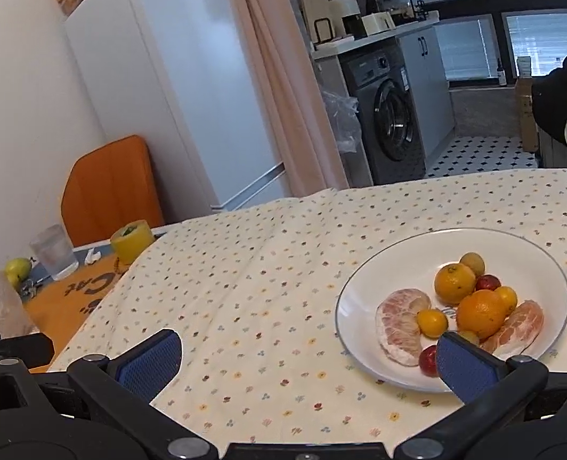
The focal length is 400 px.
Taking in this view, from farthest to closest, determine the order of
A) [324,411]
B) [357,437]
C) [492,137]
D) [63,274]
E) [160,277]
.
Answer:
1. [492,137]
2. [63,274]
3. [160,277]
4. [324,411]
5. [357,437]

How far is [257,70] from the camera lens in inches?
50.11

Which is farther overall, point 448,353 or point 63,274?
point 63,274

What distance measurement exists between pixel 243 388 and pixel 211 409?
3.6cm

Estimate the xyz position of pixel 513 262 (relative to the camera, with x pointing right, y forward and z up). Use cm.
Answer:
(22.1, 33.5, -3.0)

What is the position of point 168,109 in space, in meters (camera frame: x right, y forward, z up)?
(-0.345, 1.117, 0.358)

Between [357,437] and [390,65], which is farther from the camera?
[390,65]

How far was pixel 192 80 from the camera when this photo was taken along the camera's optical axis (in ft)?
3.631

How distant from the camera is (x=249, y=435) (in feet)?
0.974

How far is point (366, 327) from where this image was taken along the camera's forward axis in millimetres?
344

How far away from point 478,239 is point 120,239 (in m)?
0.592

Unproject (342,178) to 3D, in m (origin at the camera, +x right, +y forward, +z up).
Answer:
(0.231, 1.533, 0.204)

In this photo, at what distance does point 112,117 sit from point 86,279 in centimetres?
83.0

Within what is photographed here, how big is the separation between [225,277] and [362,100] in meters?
1.427

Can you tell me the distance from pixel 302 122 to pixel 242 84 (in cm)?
25.6

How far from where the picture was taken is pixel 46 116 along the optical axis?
1251 mm

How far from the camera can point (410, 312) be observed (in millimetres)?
337

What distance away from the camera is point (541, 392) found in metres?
0.070

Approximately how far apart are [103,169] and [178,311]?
39.66 inches

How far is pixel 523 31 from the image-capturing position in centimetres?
207.0

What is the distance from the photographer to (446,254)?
38.3cm

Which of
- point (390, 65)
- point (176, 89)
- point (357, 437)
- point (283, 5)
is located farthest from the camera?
point (390, 65)

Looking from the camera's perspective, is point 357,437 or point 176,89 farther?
point 176,89
